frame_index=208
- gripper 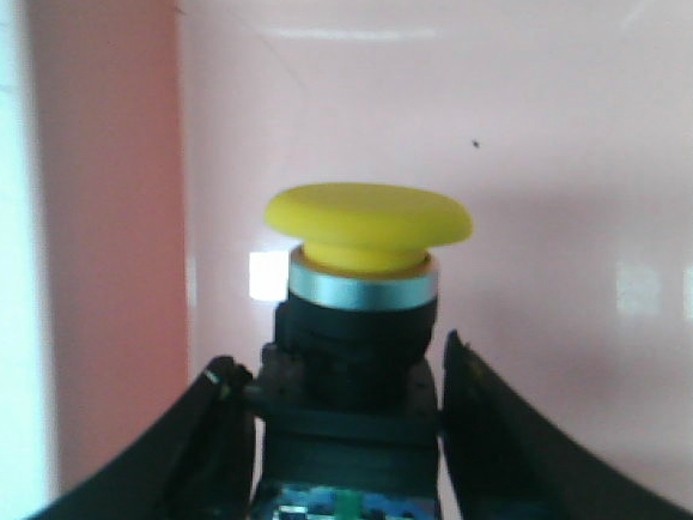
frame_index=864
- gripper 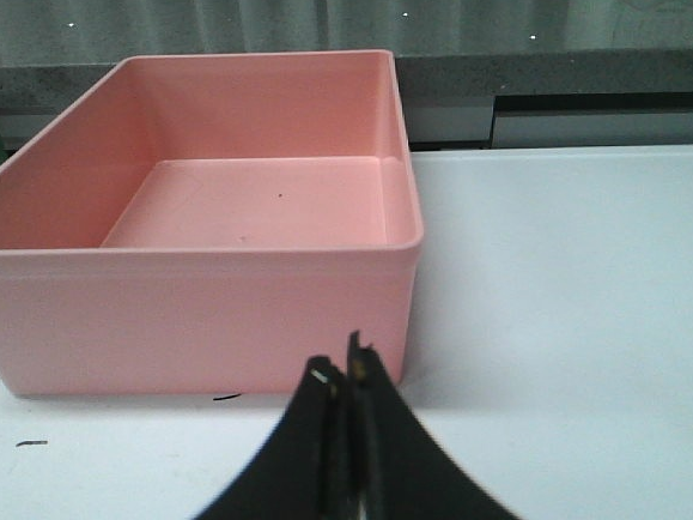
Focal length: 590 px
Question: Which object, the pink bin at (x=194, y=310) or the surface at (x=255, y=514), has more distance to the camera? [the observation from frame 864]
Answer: The farther one is the pink bin at (x=194, y=310).

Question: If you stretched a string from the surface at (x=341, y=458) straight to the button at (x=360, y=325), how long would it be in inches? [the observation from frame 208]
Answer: Looks like 0.9 inches.

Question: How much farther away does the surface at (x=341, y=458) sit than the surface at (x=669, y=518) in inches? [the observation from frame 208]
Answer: The surface at (x=341, y=458) is 1.3 inches farther back.

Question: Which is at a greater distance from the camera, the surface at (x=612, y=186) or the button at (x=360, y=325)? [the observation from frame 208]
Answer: Looks like the surface at (x=612, y=186).

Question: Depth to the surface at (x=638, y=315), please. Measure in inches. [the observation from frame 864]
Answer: 14.8 inches, roughly.

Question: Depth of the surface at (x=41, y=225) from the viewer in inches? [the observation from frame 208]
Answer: I'd estimate 6.5 inches.

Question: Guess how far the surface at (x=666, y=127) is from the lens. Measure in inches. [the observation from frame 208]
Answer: The depth is 9.6 inches.

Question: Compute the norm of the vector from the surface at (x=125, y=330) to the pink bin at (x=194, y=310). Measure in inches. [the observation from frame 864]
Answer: About 1.5 inches apart.

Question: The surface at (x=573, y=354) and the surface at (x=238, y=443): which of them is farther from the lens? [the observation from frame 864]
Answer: Looks like the surface at (x=573, y=354).

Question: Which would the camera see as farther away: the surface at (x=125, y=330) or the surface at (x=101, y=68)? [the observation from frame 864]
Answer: The surface at (x=101, y=68) is deeper.

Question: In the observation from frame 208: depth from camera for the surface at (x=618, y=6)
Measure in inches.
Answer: I'd estimate 9.5 inches.

